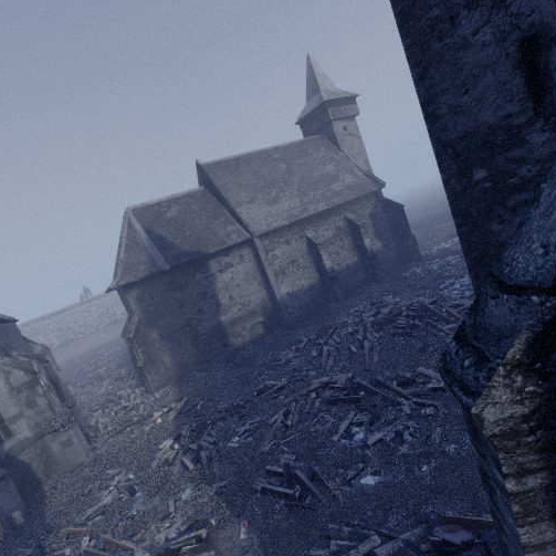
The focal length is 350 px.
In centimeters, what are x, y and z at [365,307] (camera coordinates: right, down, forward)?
(548, 191, 2233)

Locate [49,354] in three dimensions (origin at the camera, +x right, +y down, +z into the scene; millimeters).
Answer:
(-15806, 5280, 23729)

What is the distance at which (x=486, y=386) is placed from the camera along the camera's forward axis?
2092 mm

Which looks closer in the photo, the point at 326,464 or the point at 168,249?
the point at 326,464

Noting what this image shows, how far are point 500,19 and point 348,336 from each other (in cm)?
1494

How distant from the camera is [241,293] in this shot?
23716 mm

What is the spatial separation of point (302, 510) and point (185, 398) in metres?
10.8

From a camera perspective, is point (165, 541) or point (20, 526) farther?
point (20, 526)

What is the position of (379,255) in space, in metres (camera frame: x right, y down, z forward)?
(8.45, -1.79, 29.87)

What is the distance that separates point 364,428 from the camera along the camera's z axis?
10389 mm

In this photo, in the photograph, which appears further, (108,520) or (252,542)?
(108,520)

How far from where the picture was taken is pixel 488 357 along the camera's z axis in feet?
7.24

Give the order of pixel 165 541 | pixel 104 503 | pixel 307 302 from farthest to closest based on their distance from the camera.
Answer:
pixel 307 302 > pixel 104 503 > pixel 165 541

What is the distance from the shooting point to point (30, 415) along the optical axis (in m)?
14.4

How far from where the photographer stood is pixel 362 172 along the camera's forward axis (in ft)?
102

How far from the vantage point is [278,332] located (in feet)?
81.2

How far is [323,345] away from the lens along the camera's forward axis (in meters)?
17.2

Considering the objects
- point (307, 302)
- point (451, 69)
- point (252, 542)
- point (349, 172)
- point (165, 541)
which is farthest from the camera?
point (349, 172)

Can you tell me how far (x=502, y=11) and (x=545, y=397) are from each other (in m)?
4.44

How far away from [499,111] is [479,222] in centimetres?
143

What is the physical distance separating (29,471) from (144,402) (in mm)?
7538

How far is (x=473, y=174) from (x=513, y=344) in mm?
3809

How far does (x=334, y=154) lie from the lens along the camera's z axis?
104 ft
